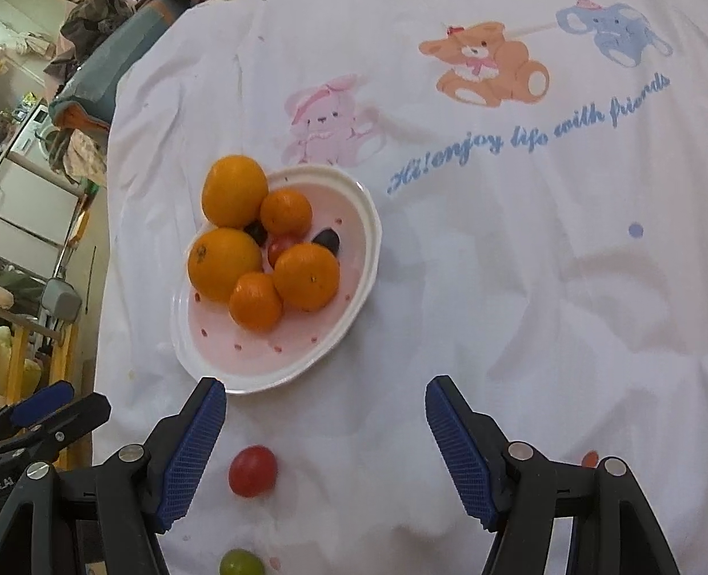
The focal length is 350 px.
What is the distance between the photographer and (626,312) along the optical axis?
15.5 centimetres

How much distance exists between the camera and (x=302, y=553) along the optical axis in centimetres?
17.0

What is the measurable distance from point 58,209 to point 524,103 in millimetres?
2840

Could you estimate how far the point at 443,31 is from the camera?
29.1 centimetres

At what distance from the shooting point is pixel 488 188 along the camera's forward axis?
0.213m

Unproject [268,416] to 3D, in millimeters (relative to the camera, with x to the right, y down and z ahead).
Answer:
(-59, 91, 233)

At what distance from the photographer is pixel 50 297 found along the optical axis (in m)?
1.393

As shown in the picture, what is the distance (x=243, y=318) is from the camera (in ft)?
0.796

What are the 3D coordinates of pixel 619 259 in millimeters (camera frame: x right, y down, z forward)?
(158, -17, 166)

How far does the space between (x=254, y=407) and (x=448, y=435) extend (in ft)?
0.594

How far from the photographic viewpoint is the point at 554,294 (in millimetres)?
181

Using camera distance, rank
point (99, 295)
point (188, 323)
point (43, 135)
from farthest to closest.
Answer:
point (43, 135)
point (99, 295)
point (188, 323)

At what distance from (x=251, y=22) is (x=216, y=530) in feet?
2.397

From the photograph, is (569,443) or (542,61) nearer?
(569,443)

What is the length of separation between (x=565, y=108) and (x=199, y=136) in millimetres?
414

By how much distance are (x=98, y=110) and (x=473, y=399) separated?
24.61 inches

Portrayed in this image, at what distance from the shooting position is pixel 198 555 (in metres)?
0.189

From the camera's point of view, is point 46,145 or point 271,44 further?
point 46,145

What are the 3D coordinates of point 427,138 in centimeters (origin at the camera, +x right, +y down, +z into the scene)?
(5.8, -11.5, 25.1)

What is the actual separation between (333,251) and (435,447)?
15.3cm

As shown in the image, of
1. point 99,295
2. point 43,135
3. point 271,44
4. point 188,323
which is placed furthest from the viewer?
point 43,135

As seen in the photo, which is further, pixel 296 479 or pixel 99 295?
pixel 99 295

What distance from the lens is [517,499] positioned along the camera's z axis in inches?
2.38
